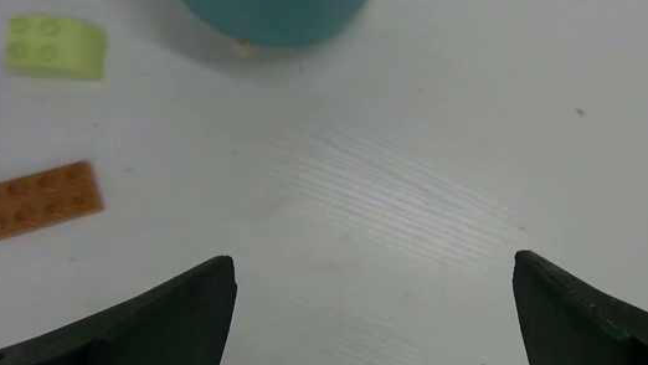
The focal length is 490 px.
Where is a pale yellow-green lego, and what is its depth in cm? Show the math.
Location: (45, 45)
Edges: (53, 76), (57, 18)
Apparent size = sqrt((57 - 53)**2 + (76 - 18)**2) = 58 px
Physical size ~ 3.5 cm
Depth = focal length * physical size / apparent size = 490 * 3.5 / 58 = 29.6 cm
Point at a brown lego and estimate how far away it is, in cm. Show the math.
Location: (47, 198)
Edges: (34, 176), (48, 225)
Apparent size = sqrt((48 - 34)**2 + (225 - 176)**2) = 51 px
Physical size ~ 3.1 cm
Depth = focal length * physical size / apparent size = 490 * 3.1 / 51 = 29.8 cm
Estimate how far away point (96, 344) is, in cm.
8.2
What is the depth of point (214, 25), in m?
0.299
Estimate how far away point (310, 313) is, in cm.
32.1
